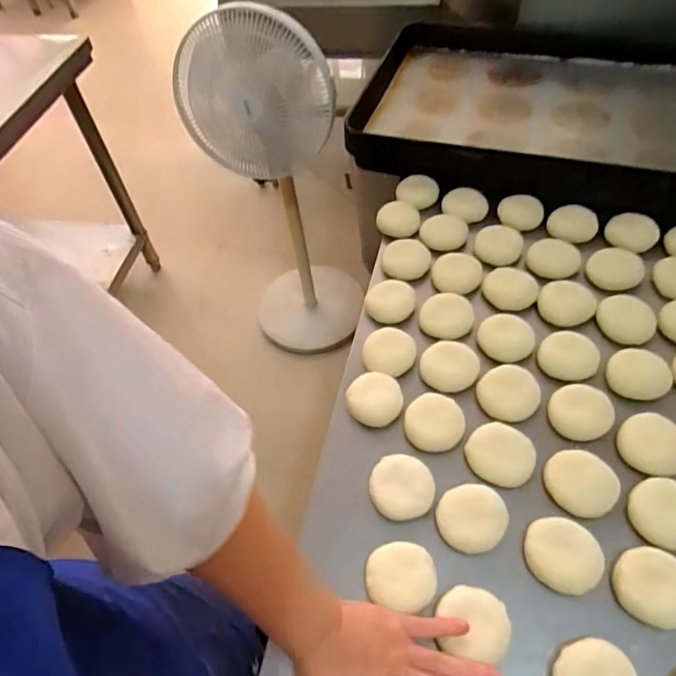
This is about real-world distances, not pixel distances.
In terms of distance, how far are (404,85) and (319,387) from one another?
91.9 centimetres

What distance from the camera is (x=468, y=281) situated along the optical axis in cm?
72.9

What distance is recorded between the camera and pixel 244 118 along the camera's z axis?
1.123m

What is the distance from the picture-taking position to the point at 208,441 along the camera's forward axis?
1.018 ft

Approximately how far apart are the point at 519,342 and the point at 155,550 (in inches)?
19.58

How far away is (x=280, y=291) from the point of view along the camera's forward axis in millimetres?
1774

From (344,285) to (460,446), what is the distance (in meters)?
1.091

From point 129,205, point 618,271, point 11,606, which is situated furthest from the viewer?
point 129,205

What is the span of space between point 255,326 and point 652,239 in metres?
1.284

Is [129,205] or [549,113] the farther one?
[129,205]

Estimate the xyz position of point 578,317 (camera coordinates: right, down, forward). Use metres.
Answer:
(0.311, -0.027, 0.680)

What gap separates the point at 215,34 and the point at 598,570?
46.55 inches

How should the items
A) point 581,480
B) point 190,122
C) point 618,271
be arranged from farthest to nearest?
point 190,122, point 618,271, point 581,480

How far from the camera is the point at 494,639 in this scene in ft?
1.486

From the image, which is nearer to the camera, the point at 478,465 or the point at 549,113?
the point at 478,465

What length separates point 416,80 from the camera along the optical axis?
101.8cm

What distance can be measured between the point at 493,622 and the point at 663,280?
499 millimetres

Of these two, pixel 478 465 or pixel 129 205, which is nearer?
pixel 478 465

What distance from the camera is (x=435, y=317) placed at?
687 mm

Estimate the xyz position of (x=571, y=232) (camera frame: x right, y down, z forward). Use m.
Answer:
(0.350, -0.158, 0.786)

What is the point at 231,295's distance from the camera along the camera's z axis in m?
1.919

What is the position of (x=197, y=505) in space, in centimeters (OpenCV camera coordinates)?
(-8.2, 9.8, 30.9)

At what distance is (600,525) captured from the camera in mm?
530
